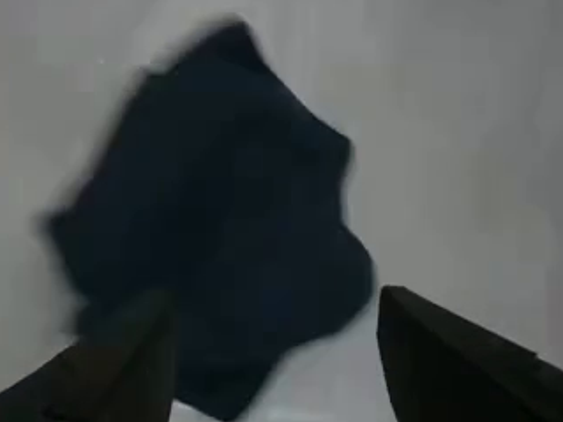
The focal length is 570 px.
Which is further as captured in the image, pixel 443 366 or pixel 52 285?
pixel 52 285

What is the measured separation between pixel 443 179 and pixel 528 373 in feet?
1.163

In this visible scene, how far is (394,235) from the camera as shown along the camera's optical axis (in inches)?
15.41

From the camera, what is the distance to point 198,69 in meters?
0.366

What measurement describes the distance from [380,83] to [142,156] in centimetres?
18.1

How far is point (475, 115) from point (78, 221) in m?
0.296

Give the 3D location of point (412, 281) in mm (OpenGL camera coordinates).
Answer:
(86, -47, -388)

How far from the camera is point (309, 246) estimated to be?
364 millimetres

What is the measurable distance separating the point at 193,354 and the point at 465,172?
235mm

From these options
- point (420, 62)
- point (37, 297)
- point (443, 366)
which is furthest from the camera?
point (420, 62)

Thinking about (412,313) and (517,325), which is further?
(517,325)

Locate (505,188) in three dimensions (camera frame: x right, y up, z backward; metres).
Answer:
(0.163, 0.017, -0.432)

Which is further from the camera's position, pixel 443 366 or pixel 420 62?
pixel 420 62

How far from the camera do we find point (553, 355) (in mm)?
411

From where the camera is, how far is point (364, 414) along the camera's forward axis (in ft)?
1.165

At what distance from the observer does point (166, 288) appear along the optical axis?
0.328 metres

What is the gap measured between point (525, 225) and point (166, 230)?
0.263 metres

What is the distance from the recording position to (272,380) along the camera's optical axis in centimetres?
34.0

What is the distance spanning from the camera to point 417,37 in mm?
435

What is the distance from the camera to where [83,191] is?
0.325 metres

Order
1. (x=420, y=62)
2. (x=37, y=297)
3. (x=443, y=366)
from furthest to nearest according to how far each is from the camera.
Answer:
(x=420, y=62) > (x=37, y=297) > (x=443, y=366)

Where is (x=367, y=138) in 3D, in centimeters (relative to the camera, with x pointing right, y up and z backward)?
(5.9, 5.0, -40.2)

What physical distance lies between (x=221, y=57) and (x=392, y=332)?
305 millimetres
